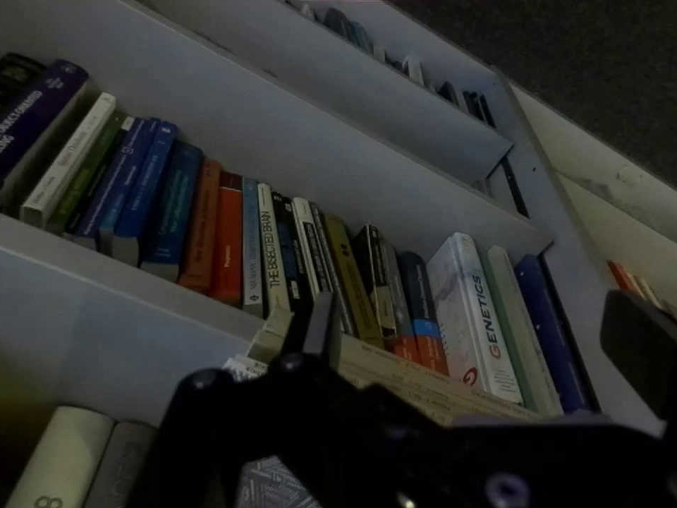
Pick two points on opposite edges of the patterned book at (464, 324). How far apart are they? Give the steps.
Actual size ≈ 7.8 cm
Opposite edges: (441, 332), (496, 315)
Size in pixels = sqrt((496 - 441)^2 + (332 - 315)^2) = 58 px
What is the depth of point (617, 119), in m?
1.423
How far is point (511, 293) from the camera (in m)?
0.656
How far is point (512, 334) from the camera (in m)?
0.601
